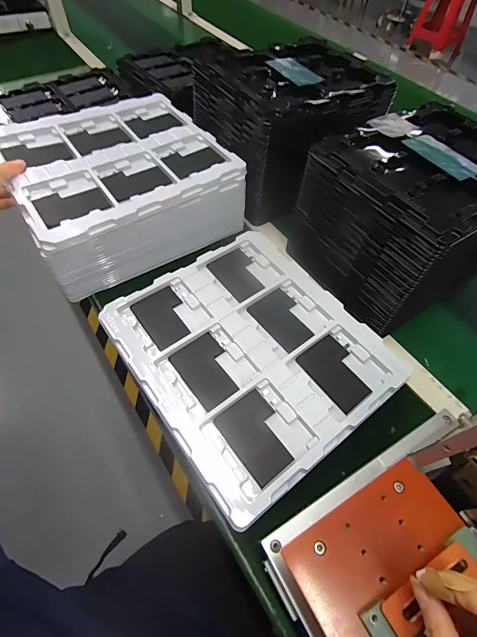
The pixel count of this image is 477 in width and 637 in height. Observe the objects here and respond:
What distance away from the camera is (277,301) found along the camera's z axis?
1.585 feet

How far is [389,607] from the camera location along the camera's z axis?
23.6 centimetres

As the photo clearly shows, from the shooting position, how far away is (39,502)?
107.9 cm

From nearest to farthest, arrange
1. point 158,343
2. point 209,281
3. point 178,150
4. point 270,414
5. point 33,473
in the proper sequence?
1. point 270,414
2. point 158,343
3. point 209,281
4. point 178,150
5. point 33,473

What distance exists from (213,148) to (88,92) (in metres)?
0.362

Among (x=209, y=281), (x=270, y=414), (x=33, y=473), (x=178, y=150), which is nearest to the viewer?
(x=270, y=414)

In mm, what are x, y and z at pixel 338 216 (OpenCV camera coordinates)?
(134, -136, 452)

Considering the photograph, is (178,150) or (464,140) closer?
(464,140)

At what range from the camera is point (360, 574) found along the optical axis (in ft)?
0.842

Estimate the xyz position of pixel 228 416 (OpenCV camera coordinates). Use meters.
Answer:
(-0.012, 0.113, 0.390)

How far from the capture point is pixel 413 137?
468 millimetres

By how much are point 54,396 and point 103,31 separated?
5.486ft

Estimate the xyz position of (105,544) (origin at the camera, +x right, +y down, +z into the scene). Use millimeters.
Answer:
(-423, 715, 1070)

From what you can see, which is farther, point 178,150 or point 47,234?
point 178,150

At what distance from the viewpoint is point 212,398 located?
0.399 meters

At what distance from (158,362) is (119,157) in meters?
0.338

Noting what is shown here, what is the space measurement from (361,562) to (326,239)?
1.237 feet

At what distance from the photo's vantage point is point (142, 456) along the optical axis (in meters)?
1.173

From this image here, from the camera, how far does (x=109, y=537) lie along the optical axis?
1.078 meters

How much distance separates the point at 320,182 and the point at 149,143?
11.78 inches

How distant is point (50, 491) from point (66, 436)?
17.0 centimetres

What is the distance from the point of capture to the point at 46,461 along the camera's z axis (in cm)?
113.1

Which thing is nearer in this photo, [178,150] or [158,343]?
[158,343]
